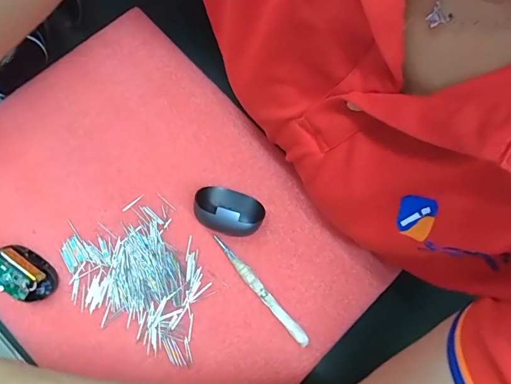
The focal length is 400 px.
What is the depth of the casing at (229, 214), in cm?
33.0
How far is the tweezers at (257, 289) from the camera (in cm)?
32.6
